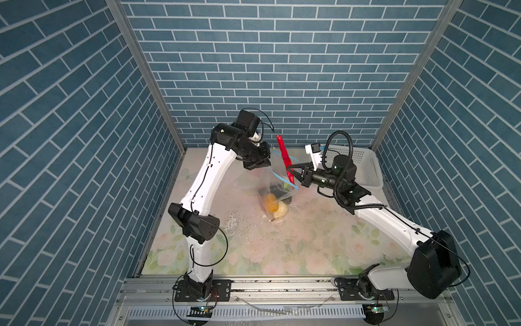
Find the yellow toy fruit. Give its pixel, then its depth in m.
(271, 204), 0.862 m
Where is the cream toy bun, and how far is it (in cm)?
(282, 210), 90.2 cm
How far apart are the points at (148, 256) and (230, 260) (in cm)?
34.4
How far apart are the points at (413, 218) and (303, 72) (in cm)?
84.6
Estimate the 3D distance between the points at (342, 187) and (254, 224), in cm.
47.4
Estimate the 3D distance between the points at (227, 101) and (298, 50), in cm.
41.2
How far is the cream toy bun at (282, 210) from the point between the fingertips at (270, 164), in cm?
25.8
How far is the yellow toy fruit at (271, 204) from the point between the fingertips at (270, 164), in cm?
20.1
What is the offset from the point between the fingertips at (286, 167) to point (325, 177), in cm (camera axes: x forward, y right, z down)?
-6.6, 12.4, 3.5
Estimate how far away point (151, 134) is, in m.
0.947
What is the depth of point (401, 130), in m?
1.019
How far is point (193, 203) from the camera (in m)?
0.477
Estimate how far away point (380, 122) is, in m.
1.129
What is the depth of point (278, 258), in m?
0.832
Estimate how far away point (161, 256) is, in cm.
83.8
